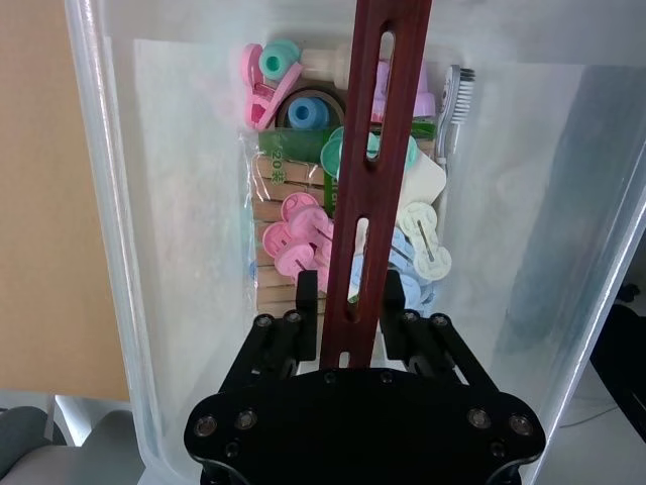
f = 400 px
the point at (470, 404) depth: 11.3 centimetres
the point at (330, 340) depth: 14.6 centimetres
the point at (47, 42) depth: 29.8 centimetres
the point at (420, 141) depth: 26.3 centimetres
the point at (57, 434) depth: 57.1 centimetres
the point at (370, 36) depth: 11.3 centimetres
